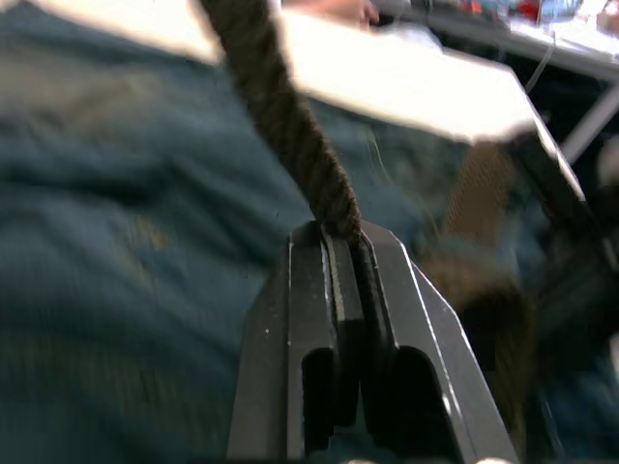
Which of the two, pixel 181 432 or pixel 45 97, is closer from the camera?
pixel 181 432

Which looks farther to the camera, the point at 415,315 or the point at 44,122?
the point at 44,122

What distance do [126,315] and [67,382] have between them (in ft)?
0.08

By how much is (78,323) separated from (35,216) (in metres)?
0.05

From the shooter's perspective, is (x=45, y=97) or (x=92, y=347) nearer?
(x=92, y=347)

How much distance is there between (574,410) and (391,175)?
16.3 centimetres

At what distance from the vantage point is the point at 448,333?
61mm

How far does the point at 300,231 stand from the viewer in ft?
0.25

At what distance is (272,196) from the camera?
0.21 metres

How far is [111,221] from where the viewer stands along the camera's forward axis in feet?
0.53

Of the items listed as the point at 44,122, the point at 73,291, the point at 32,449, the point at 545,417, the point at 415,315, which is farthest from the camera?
the point at 44,122

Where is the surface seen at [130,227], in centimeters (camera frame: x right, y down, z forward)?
(-7.7, -0.1, 16.3)

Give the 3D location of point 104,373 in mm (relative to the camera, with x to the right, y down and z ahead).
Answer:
(-64, 45, 118)

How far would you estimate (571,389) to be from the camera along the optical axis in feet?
0.54

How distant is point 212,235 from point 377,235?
0.12 meters

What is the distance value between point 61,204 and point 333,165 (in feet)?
0.45

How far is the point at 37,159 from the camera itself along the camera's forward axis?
0.17 m

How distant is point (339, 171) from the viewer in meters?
0.07

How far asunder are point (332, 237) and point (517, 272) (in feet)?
0.53

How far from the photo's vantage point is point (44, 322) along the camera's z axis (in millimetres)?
121

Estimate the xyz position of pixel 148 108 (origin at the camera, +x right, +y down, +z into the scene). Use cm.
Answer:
(-10.6, -8.1, 25.2)

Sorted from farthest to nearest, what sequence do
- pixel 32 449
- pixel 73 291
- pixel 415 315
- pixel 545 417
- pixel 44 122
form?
1. pixel 44 122
2. pixel 545 417
3. pixel 73 291
4. pixel 32 449
5. pixel 415 315

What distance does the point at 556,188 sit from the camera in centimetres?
14.8
